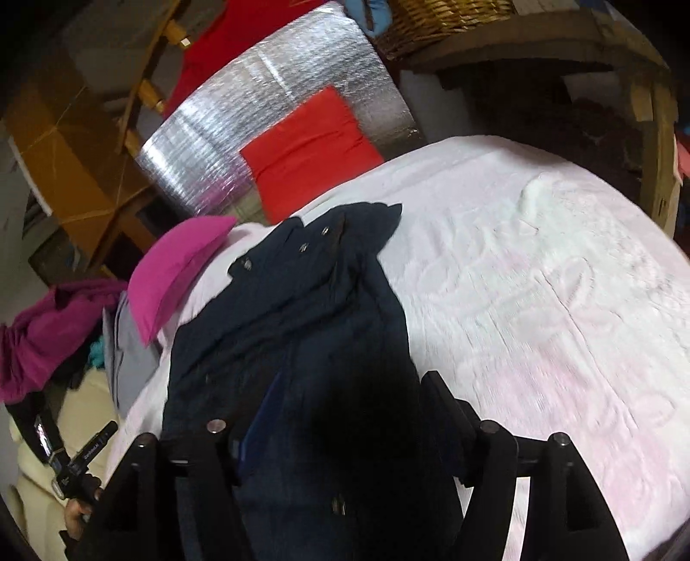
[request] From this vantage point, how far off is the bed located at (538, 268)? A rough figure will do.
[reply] Approximately 21 cm
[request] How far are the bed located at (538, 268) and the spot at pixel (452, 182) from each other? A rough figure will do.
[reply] Approximately 23 cm
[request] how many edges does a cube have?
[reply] twelve edges
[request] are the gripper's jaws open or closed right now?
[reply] they're open
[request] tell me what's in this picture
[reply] a dark garment is spread out on a bed with a pale floral cover, with bright cushions and a shiny silver sheet behind it and black gripper jaws in front.
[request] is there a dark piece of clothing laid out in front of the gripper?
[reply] yes, there is
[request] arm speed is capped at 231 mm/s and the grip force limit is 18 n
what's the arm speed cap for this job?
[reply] the arm speed is capped at 231 mm/s.
